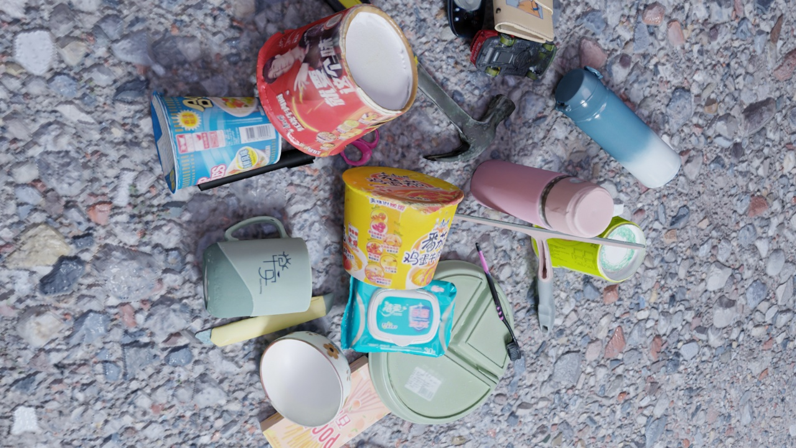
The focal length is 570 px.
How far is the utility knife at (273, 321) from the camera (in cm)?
67.7
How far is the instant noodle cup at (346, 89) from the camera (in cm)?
57.0
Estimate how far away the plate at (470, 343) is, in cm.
76.5
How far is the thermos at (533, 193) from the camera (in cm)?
68.0
